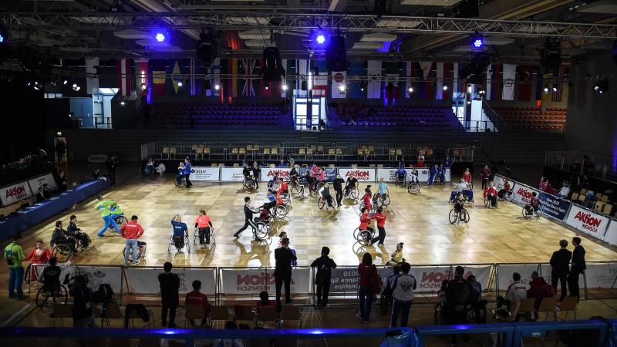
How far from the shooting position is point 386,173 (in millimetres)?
29453

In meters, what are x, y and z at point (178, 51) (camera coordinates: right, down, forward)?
(-8.50, -7.99, 31.39)

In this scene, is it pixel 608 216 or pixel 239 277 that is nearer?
pixel 239 277

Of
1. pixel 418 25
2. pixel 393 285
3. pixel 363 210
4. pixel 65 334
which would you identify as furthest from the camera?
pixel 418 25

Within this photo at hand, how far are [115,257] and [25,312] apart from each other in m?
4.16

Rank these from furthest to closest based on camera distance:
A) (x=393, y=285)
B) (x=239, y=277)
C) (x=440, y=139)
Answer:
(x=440, y=139) → (x=239, y=277) → (x=393, y=285)

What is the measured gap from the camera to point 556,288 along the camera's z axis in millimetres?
11617

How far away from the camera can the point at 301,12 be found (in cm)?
1652

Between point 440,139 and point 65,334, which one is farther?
point 440,139

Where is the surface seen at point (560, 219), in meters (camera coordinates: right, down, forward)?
(10.48, 1.91, 19.98)

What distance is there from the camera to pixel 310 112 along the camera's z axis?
4012 centimetres

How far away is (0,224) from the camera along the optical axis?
53.7 ft

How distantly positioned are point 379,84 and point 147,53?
17310 mm

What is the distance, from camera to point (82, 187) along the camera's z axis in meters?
22.7

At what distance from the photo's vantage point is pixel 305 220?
1948 centimetres

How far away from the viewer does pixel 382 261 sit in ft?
48.6

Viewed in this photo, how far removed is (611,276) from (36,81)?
85.6ft

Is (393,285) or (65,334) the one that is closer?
(65,334)

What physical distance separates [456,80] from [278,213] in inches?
776

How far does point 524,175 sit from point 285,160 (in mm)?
16011

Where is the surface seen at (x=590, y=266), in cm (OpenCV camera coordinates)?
(710, 234, 1209)

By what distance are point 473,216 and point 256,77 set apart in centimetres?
1732

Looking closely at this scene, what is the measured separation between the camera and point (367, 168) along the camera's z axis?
95.9ft
